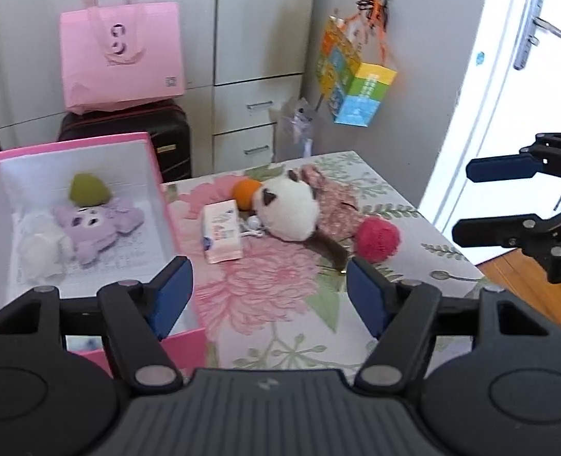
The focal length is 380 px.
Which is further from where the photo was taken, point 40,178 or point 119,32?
point 119,32

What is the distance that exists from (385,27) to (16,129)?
106.8 centimetres

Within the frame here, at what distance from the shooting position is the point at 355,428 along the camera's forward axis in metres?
0.054

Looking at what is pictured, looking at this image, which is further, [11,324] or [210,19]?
[210,19]

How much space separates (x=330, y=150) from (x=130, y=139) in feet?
3.066

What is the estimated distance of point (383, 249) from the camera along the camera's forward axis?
465mm

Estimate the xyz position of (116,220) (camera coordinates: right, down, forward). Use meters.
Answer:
(-0.195, -0.005, 0.433)

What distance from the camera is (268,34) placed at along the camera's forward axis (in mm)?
1118

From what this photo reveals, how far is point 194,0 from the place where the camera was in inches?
36.32

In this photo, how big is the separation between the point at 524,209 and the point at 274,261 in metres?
1.222

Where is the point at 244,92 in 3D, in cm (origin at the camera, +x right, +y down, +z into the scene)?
(-12.0, -44.9, 122.5)

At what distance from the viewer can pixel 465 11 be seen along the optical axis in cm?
65.4

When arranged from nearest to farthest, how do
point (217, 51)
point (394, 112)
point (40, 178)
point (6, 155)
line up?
point (6, 155) → point (40, 178) → point (394, 112) → point (217, 51)

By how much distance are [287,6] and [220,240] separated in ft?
3.135

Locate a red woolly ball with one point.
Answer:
(377, 238)

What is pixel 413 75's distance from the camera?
33.43 inches

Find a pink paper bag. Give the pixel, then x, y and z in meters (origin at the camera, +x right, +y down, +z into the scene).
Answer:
(122, 58), at (-0.390, -0.410, 0.825)

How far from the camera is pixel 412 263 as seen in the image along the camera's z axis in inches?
19.09

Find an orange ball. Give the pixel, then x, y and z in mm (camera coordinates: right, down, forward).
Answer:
[246, 191], at (-44, -48, 506)

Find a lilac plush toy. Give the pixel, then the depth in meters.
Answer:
[97, 225], 0.409 meters

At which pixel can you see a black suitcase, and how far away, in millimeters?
(170, 129), 926 millimeters

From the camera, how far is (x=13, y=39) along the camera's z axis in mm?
725

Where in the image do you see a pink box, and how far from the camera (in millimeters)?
(76, 166), 424 millimeters
